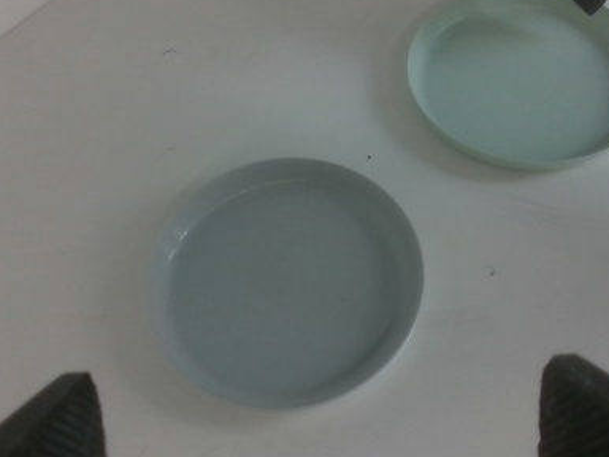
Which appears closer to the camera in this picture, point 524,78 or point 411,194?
point 411,194

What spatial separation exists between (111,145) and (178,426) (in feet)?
0.838

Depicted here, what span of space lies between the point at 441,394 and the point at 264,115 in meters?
0.281

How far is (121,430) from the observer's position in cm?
45.0

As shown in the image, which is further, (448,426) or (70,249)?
(70,249)

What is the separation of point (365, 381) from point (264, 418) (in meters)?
0.070

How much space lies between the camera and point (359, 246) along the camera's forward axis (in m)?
0.509

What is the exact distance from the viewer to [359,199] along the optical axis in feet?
1.718

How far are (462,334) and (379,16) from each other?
32.8cm

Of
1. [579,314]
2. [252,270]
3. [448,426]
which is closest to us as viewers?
[448,426]

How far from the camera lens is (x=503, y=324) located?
0.470m

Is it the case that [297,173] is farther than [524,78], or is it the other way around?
[524,78]

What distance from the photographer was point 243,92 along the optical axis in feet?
2.037

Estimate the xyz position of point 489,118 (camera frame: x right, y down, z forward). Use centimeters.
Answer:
(14.7, -8.8, 57.2)

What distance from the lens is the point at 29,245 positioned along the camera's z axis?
54.2 centimetres

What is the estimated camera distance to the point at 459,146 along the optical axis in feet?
1.803

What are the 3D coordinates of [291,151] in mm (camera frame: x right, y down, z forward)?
(-11, -62, 579)

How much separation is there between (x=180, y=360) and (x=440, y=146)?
0.262 metres

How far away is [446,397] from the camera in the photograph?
44.5 centimetres

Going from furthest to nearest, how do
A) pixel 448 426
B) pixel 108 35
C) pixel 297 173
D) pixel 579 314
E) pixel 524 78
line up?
pixel 108 35, pixel 524 78, pixel 297 173, pixel 579 314, pixel 448 426

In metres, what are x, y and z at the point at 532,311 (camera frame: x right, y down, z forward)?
(0.150, 0.055, 0.472)

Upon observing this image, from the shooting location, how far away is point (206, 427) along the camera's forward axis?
447 millimetres

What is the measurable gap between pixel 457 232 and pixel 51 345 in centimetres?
29.4
